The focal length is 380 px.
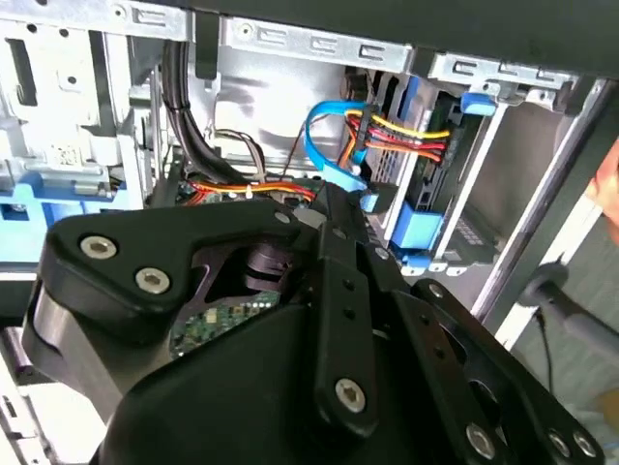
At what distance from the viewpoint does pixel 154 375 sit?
0.061 metres

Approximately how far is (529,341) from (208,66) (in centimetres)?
212.3

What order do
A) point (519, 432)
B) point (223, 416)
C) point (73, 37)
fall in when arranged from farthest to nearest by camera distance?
point (73, 37), point (519, 432), point (223, 416)

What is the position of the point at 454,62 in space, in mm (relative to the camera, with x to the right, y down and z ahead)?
(67, -77, 175)

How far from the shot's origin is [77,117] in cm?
16.7

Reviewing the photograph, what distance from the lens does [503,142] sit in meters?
0.289

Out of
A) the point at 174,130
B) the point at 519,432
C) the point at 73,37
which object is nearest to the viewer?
the point at 519,432

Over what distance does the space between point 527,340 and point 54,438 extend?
2.034 metres

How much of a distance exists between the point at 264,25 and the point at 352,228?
89mm

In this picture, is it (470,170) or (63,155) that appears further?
(470,170)

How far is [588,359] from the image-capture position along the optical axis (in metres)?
2.246

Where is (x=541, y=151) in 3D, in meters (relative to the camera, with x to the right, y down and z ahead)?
(0.154, -0.052, 0.251)

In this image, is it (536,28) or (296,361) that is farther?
(536,28)

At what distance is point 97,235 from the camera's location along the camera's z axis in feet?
0.247

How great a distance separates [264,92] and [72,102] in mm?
191

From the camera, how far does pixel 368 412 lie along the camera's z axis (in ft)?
0.206

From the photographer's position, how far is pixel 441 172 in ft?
0.745

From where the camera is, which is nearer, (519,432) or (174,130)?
(519,432)

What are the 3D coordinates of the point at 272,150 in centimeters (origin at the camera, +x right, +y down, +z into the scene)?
(-3.4, -7.6, 36.5)

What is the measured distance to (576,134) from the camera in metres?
0.209

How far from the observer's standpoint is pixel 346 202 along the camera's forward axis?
152 mm

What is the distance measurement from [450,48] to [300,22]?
6.9 cm

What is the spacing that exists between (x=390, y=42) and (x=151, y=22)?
0.098m
